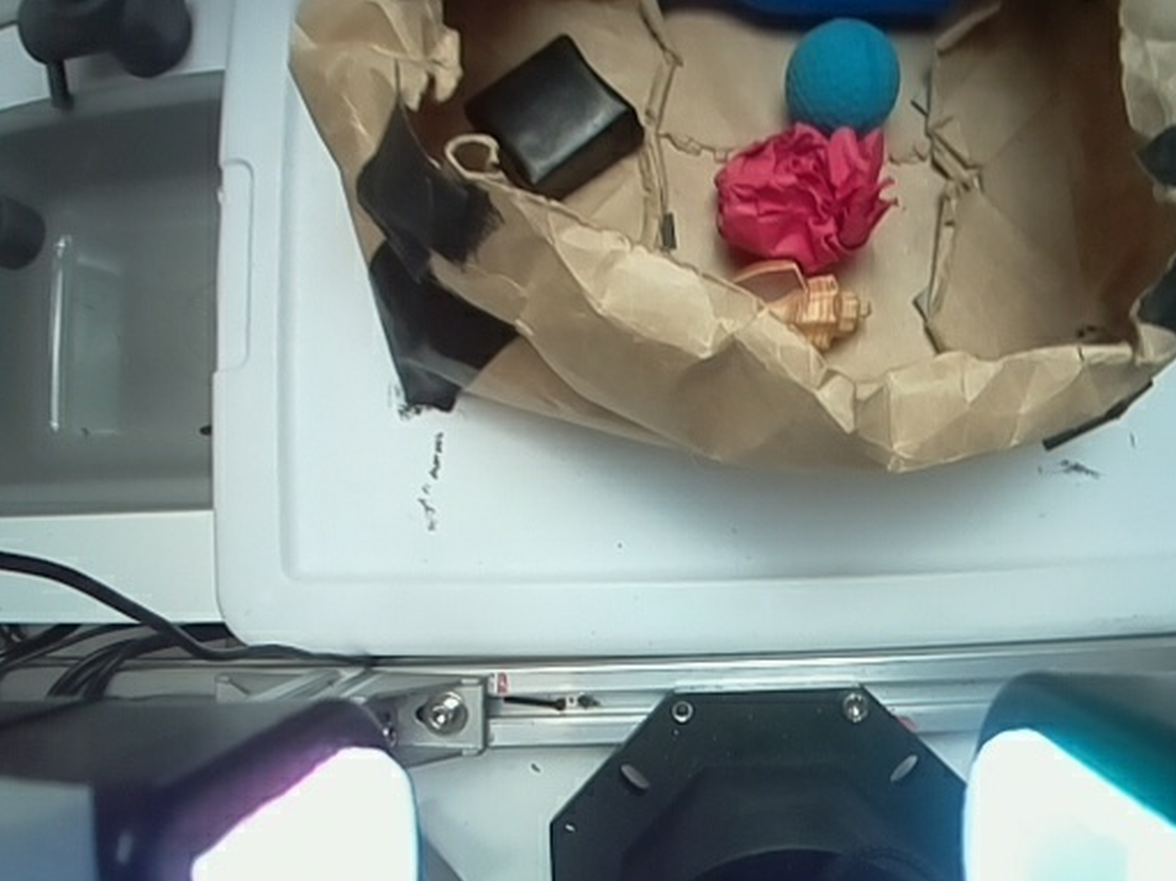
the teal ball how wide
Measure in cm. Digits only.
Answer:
3.8
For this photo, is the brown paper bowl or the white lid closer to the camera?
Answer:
brown paper bowl
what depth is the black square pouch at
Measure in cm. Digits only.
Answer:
26.1
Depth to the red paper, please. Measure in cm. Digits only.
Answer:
25.2
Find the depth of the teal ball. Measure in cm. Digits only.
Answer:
24.7
